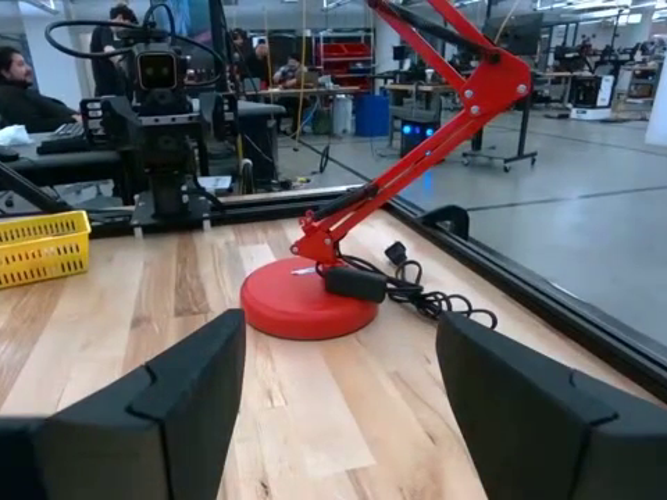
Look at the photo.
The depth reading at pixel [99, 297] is 19.8 in.
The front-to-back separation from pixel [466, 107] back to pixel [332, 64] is 165.6 in.
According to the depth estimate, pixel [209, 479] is 3.1 in from the camera.
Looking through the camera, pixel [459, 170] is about 176.2 in away.
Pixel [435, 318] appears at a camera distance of 18.2 in.
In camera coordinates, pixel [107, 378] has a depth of 14.5 in.
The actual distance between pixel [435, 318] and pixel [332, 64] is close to 179.7 in.
